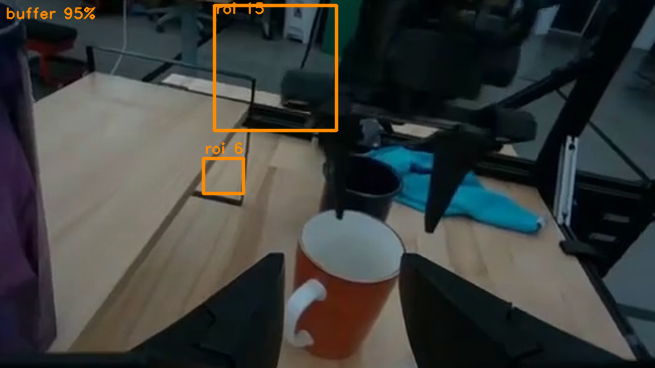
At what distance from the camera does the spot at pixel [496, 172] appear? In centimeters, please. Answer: 80.9 cm
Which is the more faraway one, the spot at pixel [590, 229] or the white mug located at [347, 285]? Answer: the spot at pixel [590, 229]
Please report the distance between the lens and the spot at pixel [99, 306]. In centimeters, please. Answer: 23.4 cm
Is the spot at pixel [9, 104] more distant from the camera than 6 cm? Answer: yep
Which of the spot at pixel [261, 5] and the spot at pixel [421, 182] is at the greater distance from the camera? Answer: the spot at pixel [261, 5]
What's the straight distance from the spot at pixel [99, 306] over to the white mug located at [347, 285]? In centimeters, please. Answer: 18.1 cm
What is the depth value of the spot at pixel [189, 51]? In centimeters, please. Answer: 300.2 cm
